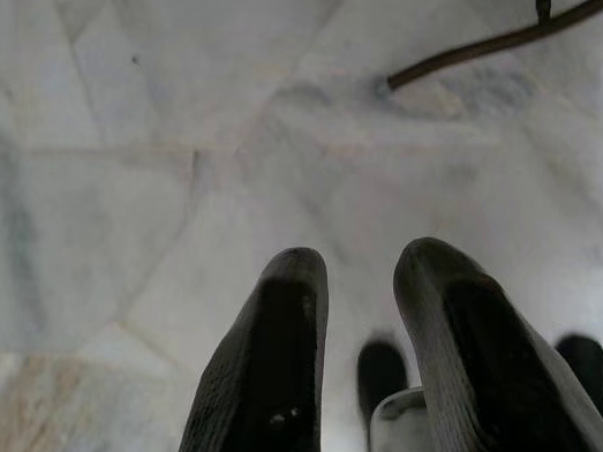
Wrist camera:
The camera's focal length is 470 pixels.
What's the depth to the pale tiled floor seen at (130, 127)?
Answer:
75.7 centimetres.
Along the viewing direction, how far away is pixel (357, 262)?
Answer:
67.9 centimetres.
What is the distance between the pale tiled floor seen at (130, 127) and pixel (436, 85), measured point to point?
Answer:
48.4 centimetres.
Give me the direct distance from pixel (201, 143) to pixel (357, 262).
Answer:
30.4 centimetres.
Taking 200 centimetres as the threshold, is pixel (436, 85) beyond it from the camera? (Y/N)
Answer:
N.
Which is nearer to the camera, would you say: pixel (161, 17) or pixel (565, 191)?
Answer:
Pixel (565, 191).
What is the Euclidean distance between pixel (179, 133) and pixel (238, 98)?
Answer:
10.7 centimetres.
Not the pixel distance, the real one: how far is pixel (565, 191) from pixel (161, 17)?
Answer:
70.7 centimetres.
